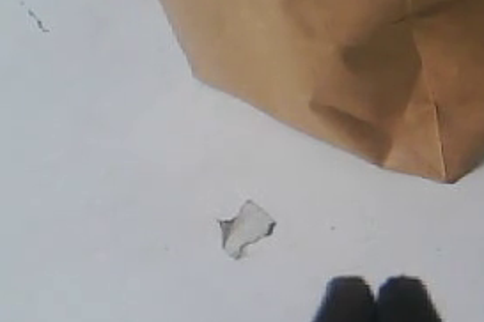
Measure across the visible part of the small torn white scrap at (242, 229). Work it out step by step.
Real span ~ 1.9 cm
Opposite edges: (223, 245), (264, 212)
Apparent span = sqrt((264 - 223)**2 + (245 - 212)**2) = 53 px
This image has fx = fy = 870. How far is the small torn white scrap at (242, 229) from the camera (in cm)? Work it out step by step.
Distance from the camera = focal length * real span / apparent span = 870 * 1.9 / 53 = 31.2 cm
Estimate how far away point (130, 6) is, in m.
0.452
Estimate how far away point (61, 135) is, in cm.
38.9
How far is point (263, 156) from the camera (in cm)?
34.7
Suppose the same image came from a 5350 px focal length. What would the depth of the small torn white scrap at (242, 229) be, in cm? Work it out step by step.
Distance from the camera = focal length * real span / apparent span = 5350 * 1.9 / 53 = 191.8 cm
